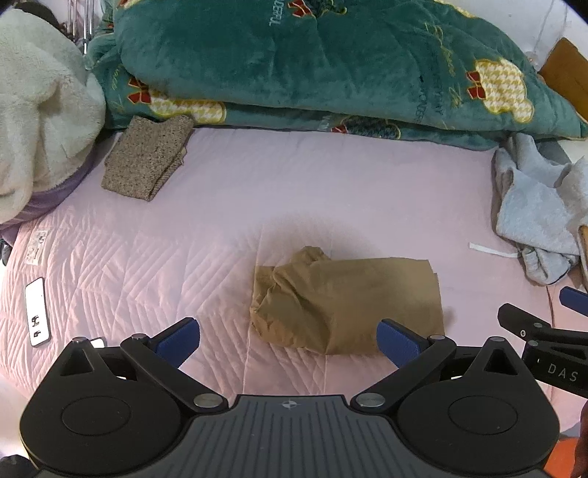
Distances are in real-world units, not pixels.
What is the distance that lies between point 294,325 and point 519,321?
0.330 meters

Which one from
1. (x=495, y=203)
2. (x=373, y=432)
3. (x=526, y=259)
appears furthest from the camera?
(x=495, y=203)

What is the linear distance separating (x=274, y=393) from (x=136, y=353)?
39.6cm

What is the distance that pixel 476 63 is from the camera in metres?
0.479

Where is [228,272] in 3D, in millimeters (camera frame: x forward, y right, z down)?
(503, -114, 45)

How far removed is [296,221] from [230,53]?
1.283 ft

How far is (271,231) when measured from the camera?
0.538 m

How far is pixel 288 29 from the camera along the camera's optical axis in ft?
1.574

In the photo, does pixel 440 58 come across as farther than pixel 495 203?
No

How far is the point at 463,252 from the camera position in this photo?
1.737ft

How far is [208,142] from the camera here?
632 millimetres

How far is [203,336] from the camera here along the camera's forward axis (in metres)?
0.454

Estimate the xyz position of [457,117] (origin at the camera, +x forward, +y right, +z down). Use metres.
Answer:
(0.549, 0.424, -0.331)

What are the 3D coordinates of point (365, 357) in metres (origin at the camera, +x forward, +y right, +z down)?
(0.434, 0.128, 0.186)

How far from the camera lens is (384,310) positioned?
1.409ft

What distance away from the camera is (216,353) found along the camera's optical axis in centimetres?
44.1

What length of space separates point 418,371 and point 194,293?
46.9 cm

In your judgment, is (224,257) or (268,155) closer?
(224,257)

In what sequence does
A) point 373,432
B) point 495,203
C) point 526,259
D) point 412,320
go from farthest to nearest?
point 495,203, point 526,259, point 412,320, point 373,432

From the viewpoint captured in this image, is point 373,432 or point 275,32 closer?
point 373,432

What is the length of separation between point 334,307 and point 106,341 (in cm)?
44.4

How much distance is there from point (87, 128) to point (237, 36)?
0.420m

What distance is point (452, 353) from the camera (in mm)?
78
